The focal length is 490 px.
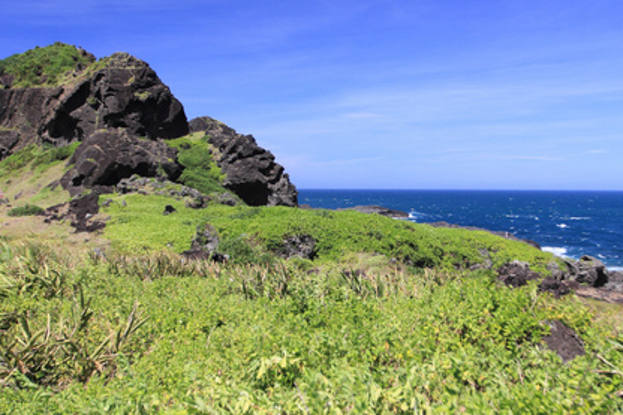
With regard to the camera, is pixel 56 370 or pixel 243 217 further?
pixel 243 217

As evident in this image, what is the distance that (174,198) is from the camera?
3285cm

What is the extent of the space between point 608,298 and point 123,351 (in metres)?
18.6

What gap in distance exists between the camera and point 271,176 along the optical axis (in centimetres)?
3933

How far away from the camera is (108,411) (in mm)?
4245

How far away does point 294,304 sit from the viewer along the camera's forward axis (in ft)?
26.7

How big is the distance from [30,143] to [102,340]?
55002mm

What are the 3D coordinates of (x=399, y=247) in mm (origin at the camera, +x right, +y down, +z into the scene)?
(4274, 1975, 23202)

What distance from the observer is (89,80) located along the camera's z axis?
162ft

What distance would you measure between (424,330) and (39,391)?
14.9ft

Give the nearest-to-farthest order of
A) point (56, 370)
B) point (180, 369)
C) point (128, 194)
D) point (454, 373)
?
point (454, 373) < point (180, 369) < point (56, 370) < point (128, 194)

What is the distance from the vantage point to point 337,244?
22.9m

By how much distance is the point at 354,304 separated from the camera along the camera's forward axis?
781 cm

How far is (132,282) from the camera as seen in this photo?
469 inches

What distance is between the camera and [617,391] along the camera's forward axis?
3.82m

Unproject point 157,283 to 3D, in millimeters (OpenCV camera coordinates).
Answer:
(-3540, 1797, 11671)

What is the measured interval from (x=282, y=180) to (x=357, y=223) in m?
16.8

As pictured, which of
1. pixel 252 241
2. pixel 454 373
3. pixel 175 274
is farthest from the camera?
pixel 252 241

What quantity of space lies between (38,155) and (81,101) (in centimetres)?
703

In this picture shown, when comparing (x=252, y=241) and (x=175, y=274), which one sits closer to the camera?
(x=175, y=274)

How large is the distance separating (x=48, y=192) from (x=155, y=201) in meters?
14.9

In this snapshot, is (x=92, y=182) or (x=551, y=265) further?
(x=92, y=182)

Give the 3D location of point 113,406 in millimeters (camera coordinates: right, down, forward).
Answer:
(-1737, 1765, 4431)
